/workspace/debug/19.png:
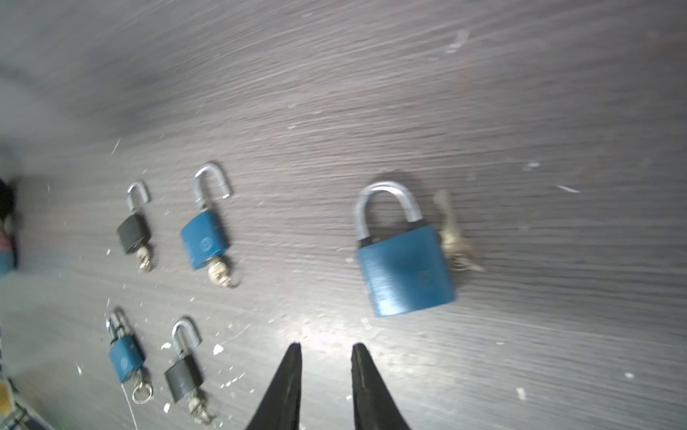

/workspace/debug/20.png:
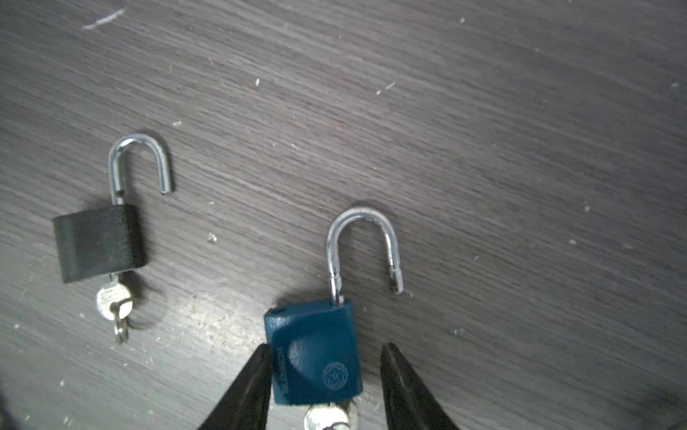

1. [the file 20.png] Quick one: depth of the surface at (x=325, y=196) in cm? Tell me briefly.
About 10.9 cm from the camera.
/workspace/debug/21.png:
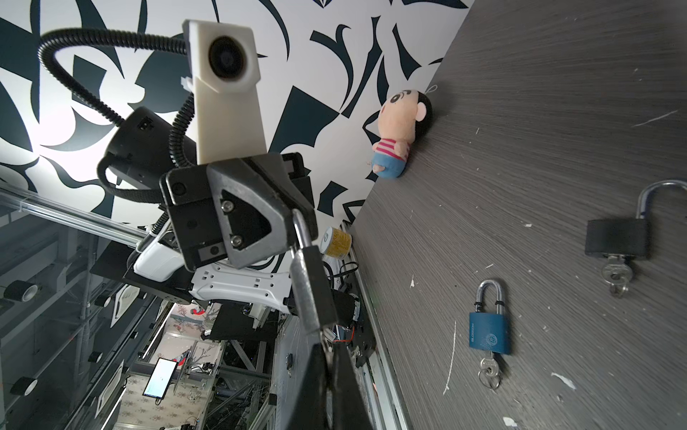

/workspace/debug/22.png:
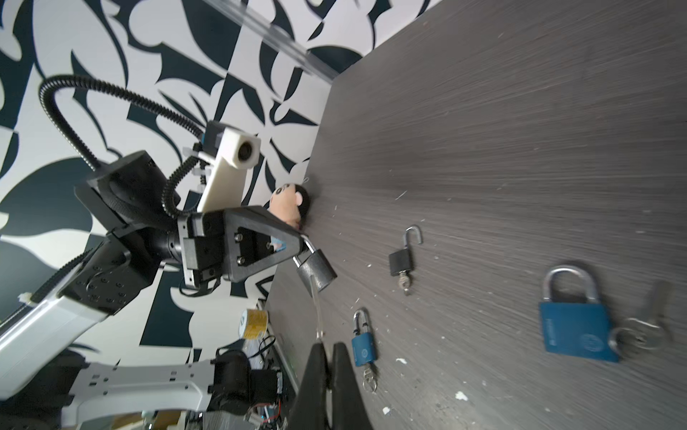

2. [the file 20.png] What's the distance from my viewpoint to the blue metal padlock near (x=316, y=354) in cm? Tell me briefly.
Approximately 9.6 cm.
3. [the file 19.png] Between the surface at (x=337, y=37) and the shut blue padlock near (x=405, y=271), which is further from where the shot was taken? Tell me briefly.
The surface at (x=337, y=37) lies farther out.
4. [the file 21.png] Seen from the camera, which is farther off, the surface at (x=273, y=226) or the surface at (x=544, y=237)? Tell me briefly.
The surface at (x=544, y=237) is the more distant one.
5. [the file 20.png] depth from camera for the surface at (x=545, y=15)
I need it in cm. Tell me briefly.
I'd say 10.2 cm.
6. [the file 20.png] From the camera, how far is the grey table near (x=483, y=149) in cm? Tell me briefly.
The camera is 10.4 cm from the grey table near (x=483, y=149).
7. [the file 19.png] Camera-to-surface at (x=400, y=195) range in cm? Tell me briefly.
13.5 cm.
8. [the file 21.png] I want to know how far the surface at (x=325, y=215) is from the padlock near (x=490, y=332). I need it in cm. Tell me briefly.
About 56.8 cm, straight-line.
